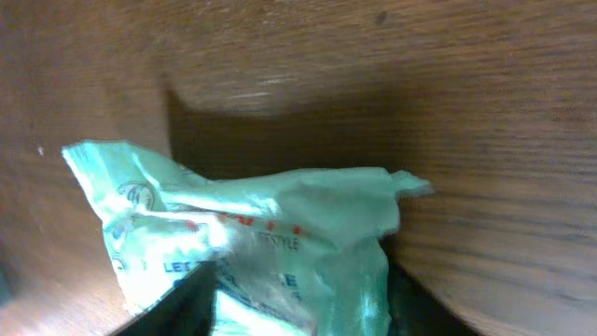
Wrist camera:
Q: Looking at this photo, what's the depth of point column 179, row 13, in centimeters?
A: 10.8 cm.
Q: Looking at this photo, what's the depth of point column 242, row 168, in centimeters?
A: 11.5 cm.
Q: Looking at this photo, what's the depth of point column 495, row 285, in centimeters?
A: 8.3 cm.
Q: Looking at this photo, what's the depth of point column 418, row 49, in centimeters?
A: 7.5 cm.
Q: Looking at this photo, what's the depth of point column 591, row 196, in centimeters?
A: 6.7 cm.
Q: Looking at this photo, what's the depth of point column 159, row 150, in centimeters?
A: 13.6 cm.
